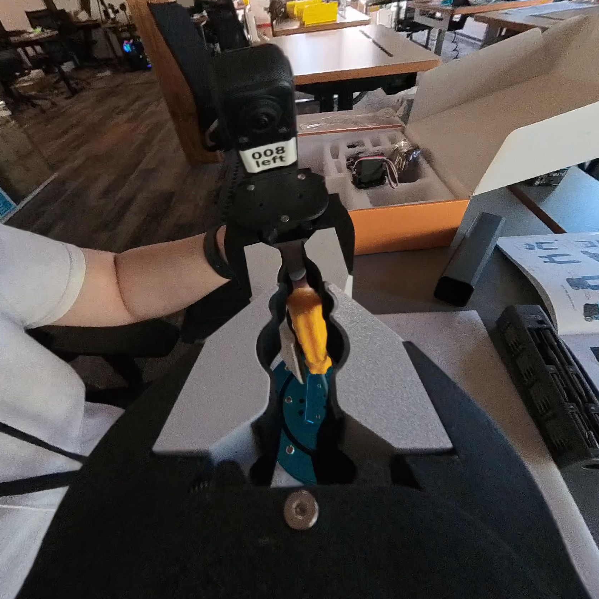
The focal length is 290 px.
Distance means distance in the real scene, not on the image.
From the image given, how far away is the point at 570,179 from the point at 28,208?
328.2 cm

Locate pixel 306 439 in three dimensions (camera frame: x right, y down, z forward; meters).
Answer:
(0.006, 0.110, 0.220)

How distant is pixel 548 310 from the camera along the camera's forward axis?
1.185 feet

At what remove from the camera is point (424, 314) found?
385 mm

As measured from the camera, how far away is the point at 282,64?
0.151 meters

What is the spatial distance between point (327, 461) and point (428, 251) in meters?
0.386

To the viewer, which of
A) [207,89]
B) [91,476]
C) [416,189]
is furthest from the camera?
[207,89]

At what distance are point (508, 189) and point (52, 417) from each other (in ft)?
2.646

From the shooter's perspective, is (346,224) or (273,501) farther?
(346,224)

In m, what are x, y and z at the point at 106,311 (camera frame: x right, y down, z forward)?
(-0.255, 0.017, 0.387)

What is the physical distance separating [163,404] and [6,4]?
7678 millimetres

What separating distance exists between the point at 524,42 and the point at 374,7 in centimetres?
618.7

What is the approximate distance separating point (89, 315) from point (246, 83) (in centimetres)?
35.5

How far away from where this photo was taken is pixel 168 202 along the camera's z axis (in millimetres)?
2221

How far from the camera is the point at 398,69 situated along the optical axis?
1.192 metres

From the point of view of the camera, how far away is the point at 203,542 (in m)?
0.045

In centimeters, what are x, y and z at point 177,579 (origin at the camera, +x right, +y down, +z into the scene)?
(-1.8, 4.1, 4.1)

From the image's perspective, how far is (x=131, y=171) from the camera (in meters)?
2.697

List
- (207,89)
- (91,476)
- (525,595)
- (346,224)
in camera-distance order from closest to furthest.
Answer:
(525,595) → (91,476) → (346,224) → (207,89)

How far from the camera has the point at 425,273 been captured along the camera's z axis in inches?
17.39

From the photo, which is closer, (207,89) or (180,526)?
(180,526)

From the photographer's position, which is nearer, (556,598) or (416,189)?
(556,598)

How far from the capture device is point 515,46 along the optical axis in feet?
1.813
